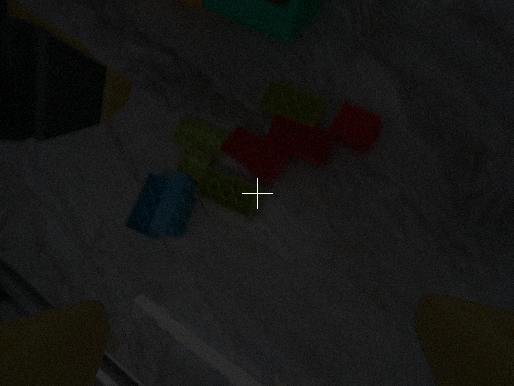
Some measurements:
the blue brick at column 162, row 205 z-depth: 31.4 centimeters
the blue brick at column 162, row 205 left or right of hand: left
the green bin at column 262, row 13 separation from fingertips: 33.3 centimeters
